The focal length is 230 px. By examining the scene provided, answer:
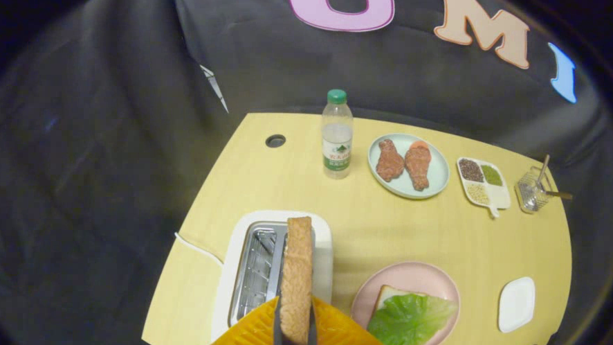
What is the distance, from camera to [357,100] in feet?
2.50

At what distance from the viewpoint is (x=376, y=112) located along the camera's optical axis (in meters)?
0.78

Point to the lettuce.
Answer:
[409, 321]

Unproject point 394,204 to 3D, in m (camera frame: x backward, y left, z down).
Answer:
(-0.469, -0.193, 0.073)

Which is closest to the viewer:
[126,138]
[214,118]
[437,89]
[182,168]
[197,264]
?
[197,264]

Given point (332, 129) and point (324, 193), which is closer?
point (332, 129)

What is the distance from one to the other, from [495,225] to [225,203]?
663 millimetres

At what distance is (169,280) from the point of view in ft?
1.22

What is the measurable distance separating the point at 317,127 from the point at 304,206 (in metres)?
0.33

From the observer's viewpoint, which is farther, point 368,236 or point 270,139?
point 270,139

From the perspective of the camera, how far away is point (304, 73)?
715 mm

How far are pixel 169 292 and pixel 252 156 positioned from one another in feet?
1.48

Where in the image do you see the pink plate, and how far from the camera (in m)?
(405, 278), 0.330 m

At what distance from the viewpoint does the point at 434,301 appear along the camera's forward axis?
27.9 centimetres

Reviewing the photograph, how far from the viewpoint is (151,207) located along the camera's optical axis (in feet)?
1.94

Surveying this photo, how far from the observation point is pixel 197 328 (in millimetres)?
293

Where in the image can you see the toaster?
[266,264]

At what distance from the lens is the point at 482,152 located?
22.98 inches

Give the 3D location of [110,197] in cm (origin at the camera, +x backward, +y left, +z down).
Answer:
(-44.5, 53.4, 4.4)

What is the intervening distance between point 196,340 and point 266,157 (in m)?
0.53

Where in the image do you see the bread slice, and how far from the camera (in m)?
(296,278), 0.112 m
